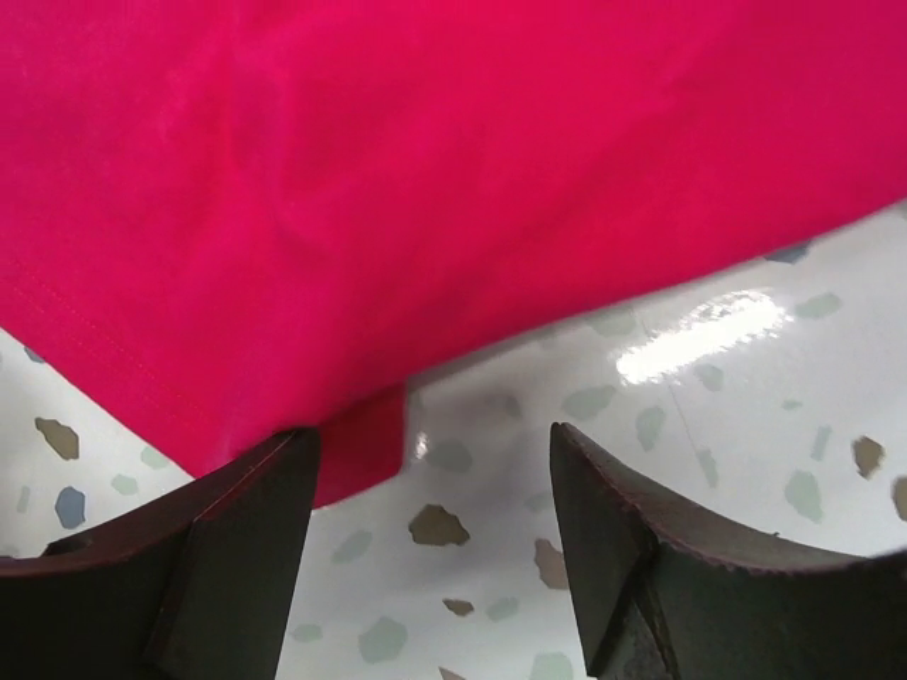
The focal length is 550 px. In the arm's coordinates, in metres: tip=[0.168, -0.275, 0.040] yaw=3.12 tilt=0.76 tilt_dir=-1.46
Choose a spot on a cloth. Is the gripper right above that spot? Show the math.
Cloth: pixel (278, 206)
Where the gripper would land: (447, 413)
Offset right in the picture ≈ -0.042 m
Offset up in the picture ≈ 0.061 m
Picture right, in the arm's axes = (cos(yaw), sin(yaw)) = (cos(3.12), sin(3.12)) = (-1.000, 0.022)
Picture up, in the arm's axes = (-sin(yaw), cos(yaw)) = (-0.022, -1.000)
Move = offset right * picture right + offset up * picture up = -0.042 * (-1.000, 0.022) + 0.061 * (-0.022, -1.000) = (0.041, -0.062) m
Target = tip + move = (0.168, -0.275) + (0.041, -0.062) = (0.209, -0.337) m
Distance to move = sqrt(0.041^2 + (-0.062)^2) = 0.074 m
Lined up (within 0.02 m)? 0.074 >= 0.02, so no
